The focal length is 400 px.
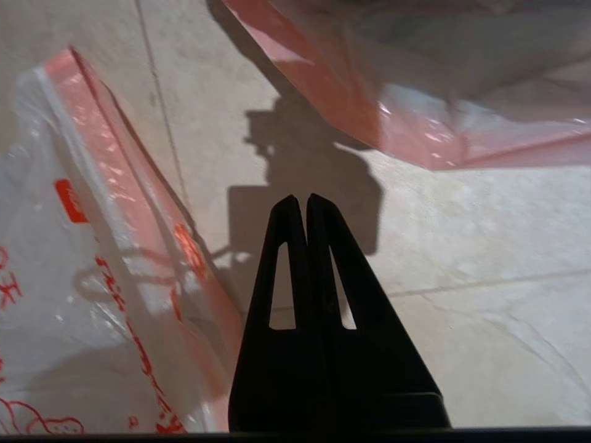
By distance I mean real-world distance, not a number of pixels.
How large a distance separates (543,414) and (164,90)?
39.4cm

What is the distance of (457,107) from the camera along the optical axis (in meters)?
0.26

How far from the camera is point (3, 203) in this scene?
24.1 cm

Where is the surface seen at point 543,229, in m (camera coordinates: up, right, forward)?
(-0.006, 0.176, 0.295)

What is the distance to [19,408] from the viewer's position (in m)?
0.25

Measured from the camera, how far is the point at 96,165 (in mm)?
267

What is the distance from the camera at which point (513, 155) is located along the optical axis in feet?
0.89

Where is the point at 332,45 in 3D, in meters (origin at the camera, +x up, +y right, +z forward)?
(0.108, 0.022, 0.247)

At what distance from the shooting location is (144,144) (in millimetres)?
295

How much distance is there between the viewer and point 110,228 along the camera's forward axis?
0.853 feet

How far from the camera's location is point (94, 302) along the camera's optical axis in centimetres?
24.8

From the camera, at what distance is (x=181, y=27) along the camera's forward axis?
0.895ft

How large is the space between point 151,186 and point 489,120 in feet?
0.76

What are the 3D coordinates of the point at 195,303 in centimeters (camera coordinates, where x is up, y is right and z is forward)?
(-6.0, -7.4, 29.0)

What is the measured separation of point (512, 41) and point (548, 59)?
25mm

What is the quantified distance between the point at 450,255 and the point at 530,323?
0.275ft

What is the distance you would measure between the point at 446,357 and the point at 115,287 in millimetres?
260

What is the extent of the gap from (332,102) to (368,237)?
0.343 ft
